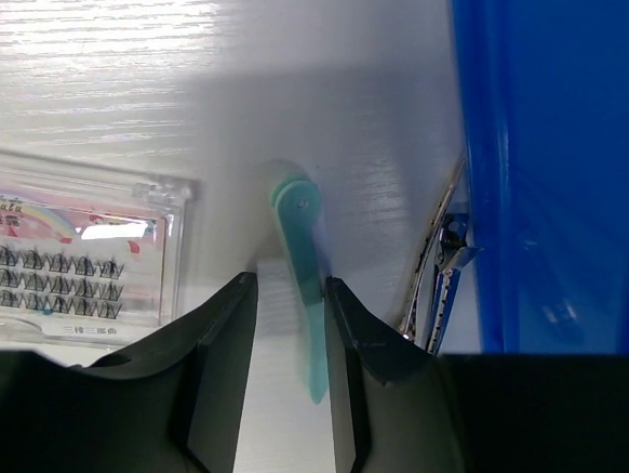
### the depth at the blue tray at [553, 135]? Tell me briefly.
Looks like 5.1in.

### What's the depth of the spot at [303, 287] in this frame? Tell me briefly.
Estimated at 6.0in.

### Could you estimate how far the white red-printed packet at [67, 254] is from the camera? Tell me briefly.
Roughly 5.4in from the viewpoint.

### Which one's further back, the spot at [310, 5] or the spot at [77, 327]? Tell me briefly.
Looks like the spot at [77, 327].

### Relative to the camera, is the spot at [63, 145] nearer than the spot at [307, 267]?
yes

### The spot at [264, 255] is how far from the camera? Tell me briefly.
It's about 5.8in away.

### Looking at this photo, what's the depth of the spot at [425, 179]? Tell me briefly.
5.4in or so.

